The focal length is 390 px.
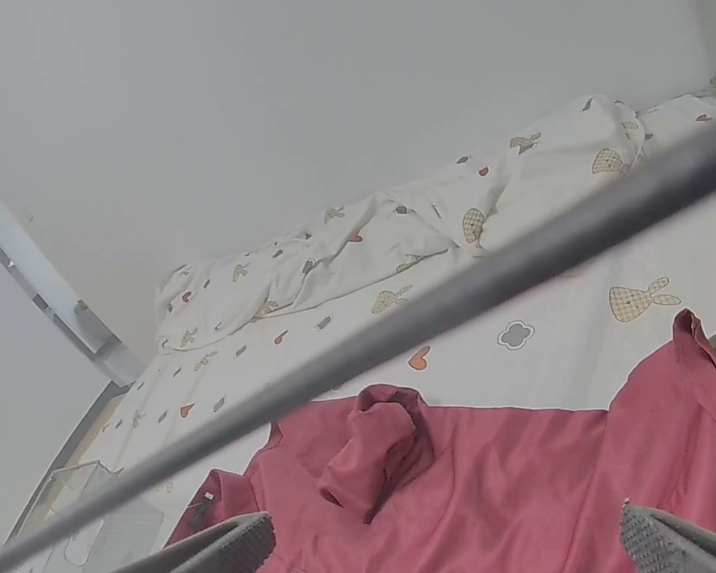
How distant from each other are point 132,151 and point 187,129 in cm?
31.0

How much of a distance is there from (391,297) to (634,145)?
0.512m

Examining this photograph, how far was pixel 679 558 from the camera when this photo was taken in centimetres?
4.9

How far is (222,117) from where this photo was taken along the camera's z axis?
3.918ft

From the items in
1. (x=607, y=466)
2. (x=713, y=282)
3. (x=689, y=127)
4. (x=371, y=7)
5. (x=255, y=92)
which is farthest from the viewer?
(x=255, y=92)

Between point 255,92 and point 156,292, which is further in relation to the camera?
point 156,292

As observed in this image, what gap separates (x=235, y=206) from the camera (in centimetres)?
137.6

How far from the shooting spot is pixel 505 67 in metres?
0.859

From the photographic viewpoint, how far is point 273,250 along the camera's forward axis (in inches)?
46.35

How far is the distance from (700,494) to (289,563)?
0.388 metres

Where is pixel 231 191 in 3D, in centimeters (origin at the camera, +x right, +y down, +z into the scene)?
(-43.7, -32.4, 134.5)

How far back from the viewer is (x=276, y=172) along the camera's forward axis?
124.3cm

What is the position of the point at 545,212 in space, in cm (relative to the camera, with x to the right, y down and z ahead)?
(27.1, -11.4, 53.0)

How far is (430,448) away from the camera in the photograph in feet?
1.223

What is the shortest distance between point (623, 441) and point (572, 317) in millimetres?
202

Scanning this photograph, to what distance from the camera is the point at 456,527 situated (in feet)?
0.932

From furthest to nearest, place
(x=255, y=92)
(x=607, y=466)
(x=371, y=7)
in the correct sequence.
(x=255, y=92) → (x=371, y=7) → (x=607, y=466)

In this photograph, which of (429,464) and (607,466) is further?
(429,464)

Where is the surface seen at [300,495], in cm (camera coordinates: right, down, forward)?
(-7.7, 24.4, 43.2)

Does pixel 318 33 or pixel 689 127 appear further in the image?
pixel 318 33

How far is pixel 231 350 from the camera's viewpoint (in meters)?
0.991

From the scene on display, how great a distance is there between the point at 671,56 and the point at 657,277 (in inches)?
30.31

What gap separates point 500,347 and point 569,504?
8.99 inches
